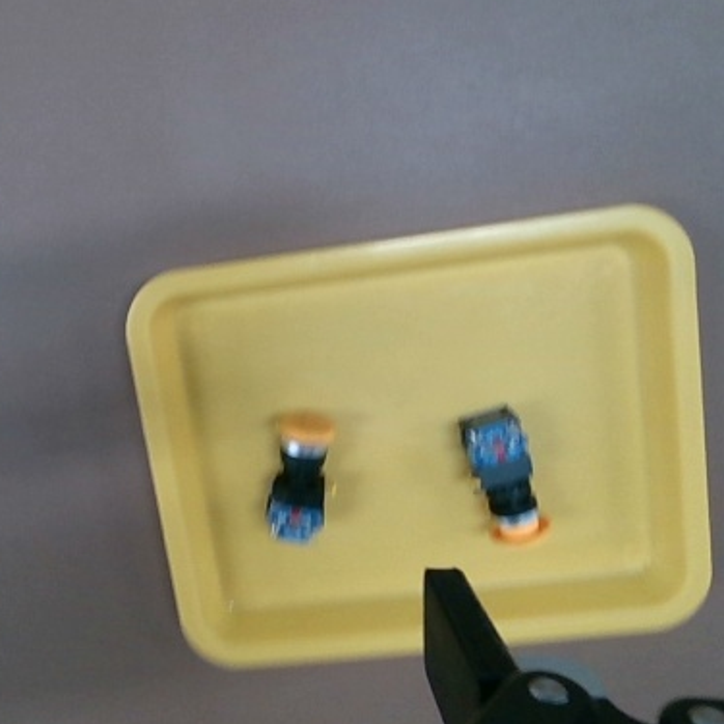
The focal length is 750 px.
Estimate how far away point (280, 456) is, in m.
0.477
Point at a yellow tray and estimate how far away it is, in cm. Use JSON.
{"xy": [560, 317], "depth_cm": 45.9}
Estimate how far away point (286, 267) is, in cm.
44.4
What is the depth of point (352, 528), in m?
0.497
